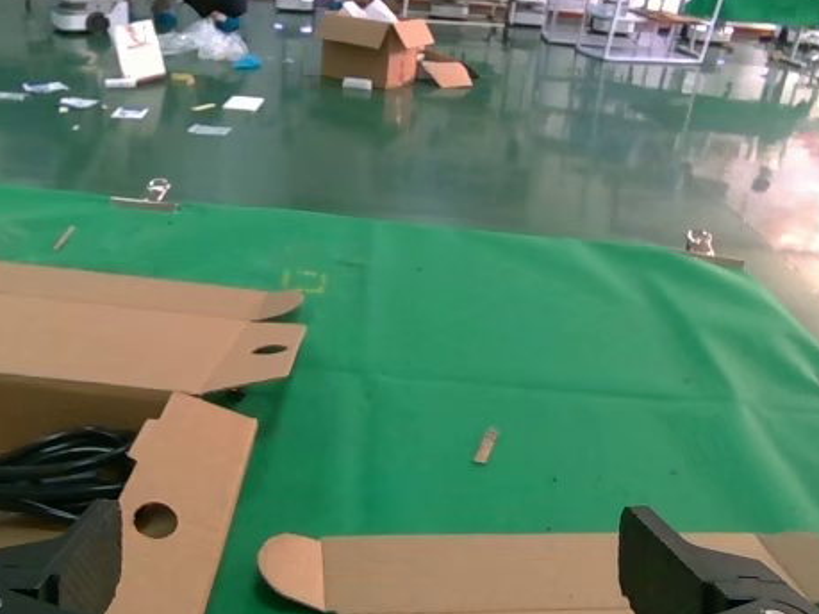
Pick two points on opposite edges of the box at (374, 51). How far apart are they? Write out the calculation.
Physical span ≈ 56.8 cm
Opposite edges: (323, 47), (417, 55)
Span in pixels = √((417 - 323)² + (55 - 47)²) = 94 px
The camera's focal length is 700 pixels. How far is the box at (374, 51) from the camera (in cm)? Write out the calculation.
Depth = focal length · physical span / span in pixels = 700 · 56.8 / 94 = 423.0 cm
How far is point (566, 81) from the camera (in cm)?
440.1
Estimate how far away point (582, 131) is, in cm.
361.0
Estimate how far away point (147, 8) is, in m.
4.98
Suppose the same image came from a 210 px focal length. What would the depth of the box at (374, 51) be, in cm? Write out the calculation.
Depth = focal length · physical span / span in pixels = 210 · 56.8 / 94 = 126.9 cm
